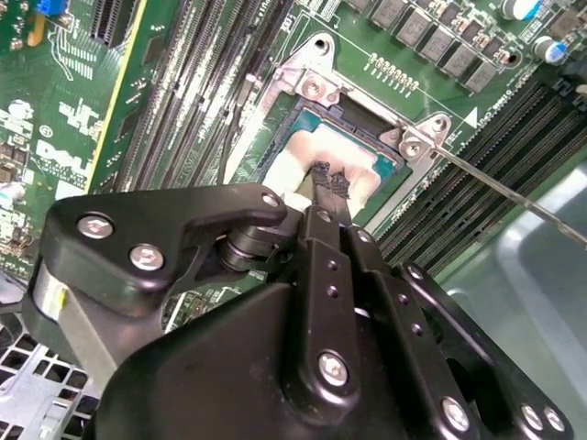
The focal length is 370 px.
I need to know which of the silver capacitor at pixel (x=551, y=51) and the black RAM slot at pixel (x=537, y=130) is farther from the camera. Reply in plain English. For the silver capacitor at pixel (x=551, y=51) versus the black RAM slot at pixel (x=537, y=130), the deeper object is the black RAM slot.
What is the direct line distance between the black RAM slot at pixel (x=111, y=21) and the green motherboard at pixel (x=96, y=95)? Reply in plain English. The real-world distance between the black RAM slot at pixel (x=111, y=21) and the green motherboard at pixel (x=96, y=95) is approximately 3 cm.
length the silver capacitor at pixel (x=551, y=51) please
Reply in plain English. Measured end to end, the silver capacitor at pixel (x=551, y=51) is approximately 1 cm.
